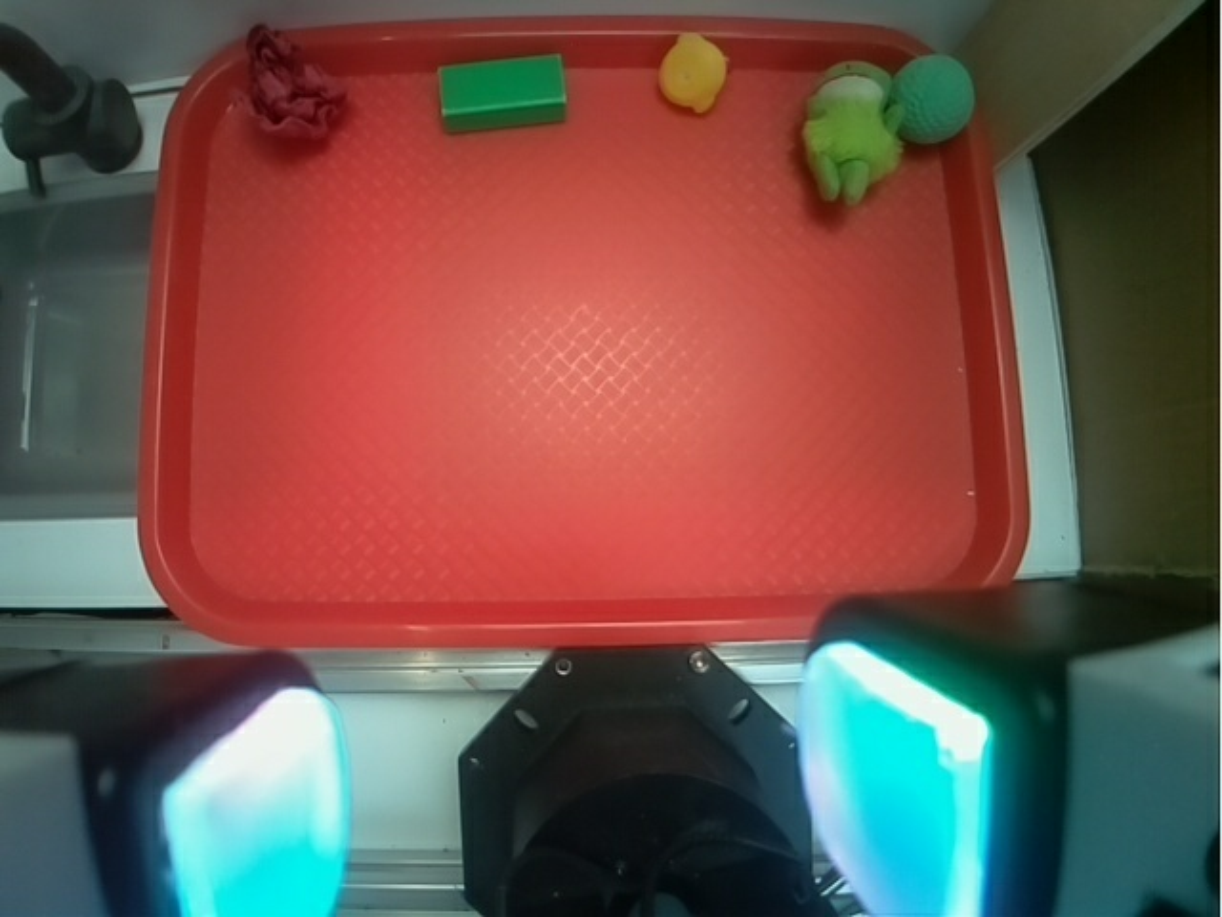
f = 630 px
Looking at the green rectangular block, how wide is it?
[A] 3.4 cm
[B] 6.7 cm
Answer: A
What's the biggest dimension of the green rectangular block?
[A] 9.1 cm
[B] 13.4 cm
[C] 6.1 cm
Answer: C
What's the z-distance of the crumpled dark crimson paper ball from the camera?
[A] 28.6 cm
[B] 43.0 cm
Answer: A
